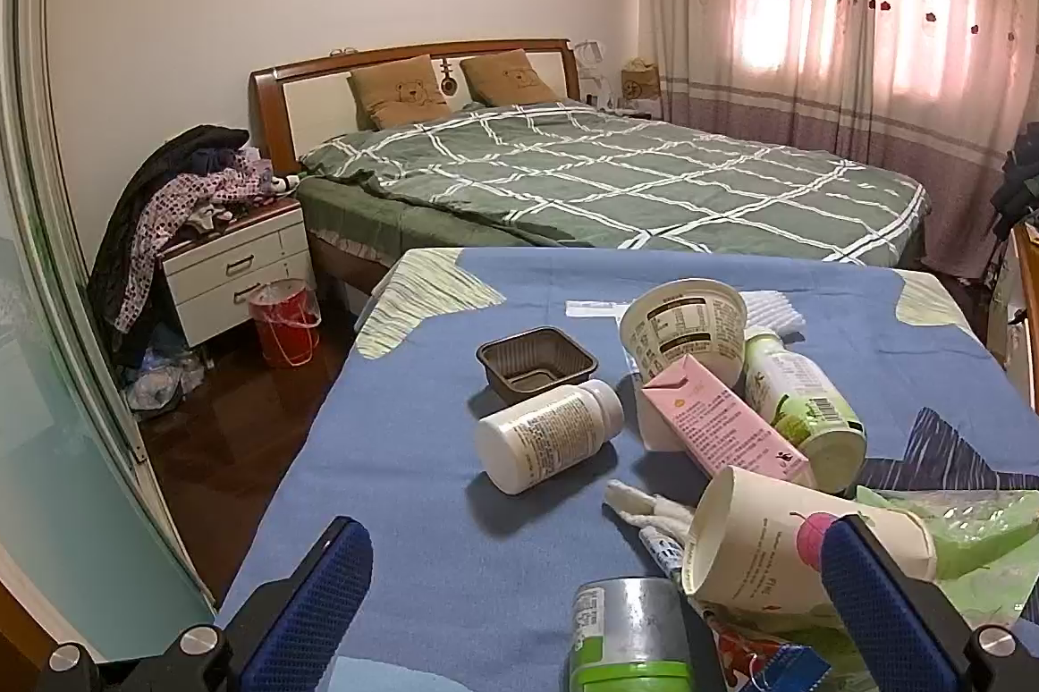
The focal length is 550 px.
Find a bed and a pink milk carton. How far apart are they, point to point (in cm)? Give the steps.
Bed: at (612, 188), depth ≈ 156.1 cm
Pink milk carton: at (719, 429), depth ≈ 28.4 cm
Gap across the image ≈ 57.7 cm
Depth gap = 156.1 - 28.4 = 127.7 cm
Distance = √(gap across the image² + depth gap²) = √(57.7² + 127.7²) = 140.1 cm
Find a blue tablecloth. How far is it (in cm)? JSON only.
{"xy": [415, 501], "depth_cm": 31.0}
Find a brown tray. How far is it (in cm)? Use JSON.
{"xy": [537, 367], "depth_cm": 42.0}
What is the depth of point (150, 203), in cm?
139.4
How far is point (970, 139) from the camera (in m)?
2.217
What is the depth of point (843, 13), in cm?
237.5
